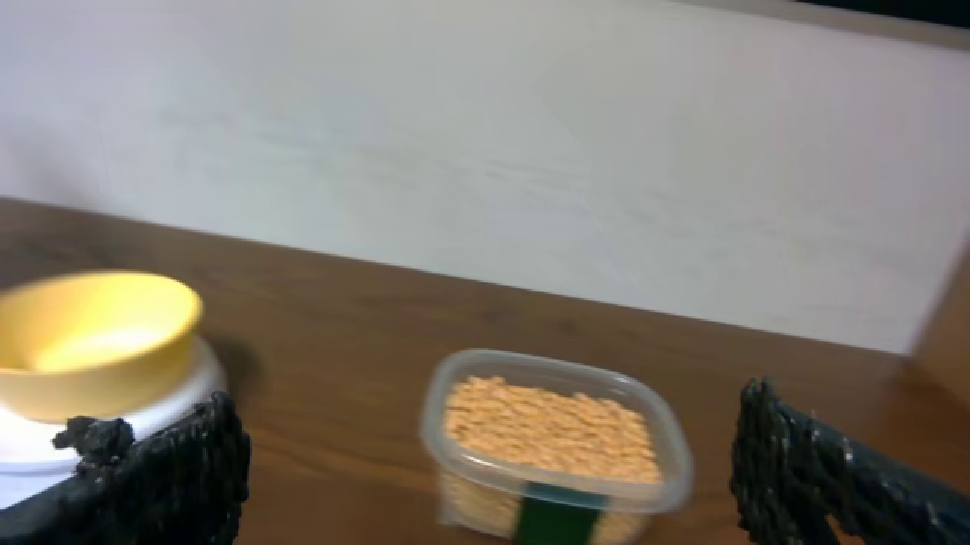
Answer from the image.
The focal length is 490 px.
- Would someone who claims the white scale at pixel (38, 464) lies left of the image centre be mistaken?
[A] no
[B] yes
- [A]
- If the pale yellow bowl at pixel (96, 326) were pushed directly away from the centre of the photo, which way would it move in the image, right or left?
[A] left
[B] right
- [A]
